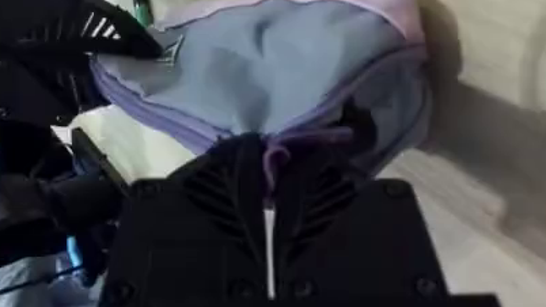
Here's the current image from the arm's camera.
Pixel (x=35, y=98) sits 0.30 m from the camera.
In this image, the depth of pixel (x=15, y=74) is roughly 0.29 m.
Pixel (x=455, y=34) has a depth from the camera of 0.22 m.
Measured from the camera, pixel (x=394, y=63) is 0.21 m away.
